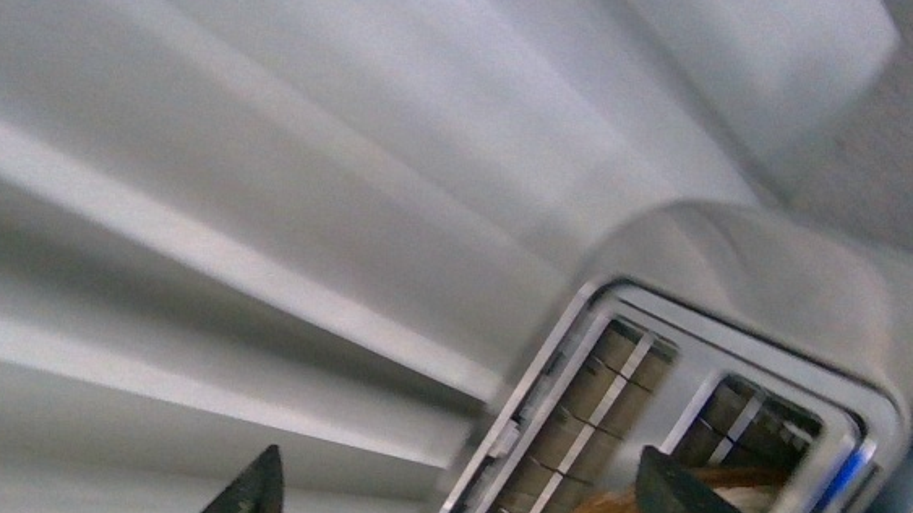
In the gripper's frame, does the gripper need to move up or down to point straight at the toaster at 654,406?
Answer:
down
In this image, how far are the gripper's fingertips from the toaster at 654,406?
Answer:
around 0.152 m
